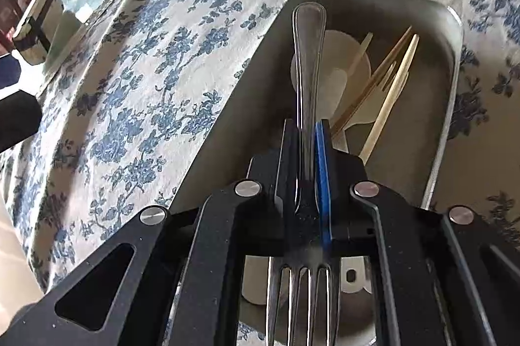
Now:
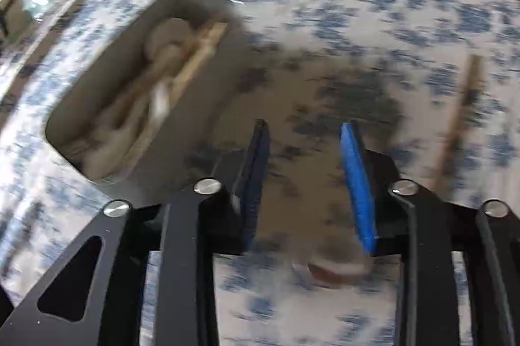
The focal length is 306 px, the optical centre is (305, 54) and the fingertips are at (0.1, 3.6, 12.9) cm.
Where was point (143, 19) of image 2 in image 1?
[279, 24]
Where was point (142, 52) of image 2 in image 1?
[279, 75]
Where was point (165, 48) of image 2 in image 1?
[327, 75]
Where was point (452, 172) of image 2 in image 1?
out of view
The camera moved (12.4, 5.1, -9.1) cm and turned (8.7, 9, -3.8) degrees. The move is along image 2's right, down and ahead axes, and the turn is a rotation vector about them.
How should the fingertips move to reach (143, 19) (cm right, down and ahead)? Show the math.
Match in image 1: (279, 24)
Lens distortion: too large to triangulate
Estimated depth ≈ 29.4 cm
Right of the camera ≈ -17.4 cm
Down from the camera ≈ -3.8 cm
From the fingertips = (right, down, depth) - fingertips = (-17.4, -3.8, 29.4) - (0.1, 3.6, 12.9) = (-17.5, -7.4, 16.5) cm
Between the fingers? no
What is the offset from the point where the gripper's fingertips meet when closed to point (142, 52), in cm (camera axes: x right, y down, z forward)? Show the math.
Match in image 1: (279, 75)
Lens distortion: too large to triangulate
Estimated depth ≈ 29.7 cm
Right of the camera ≈ -17.7 cm
Down from the camera ≈ -0.3 cm
From the fingertips = (right, down, depth) - fingertips = (-17.7, -0.3, 29.7) - (0.1, 3.6, 12.9) = (-17.8, -3.9, 16.8) cm
Between the fingers? no
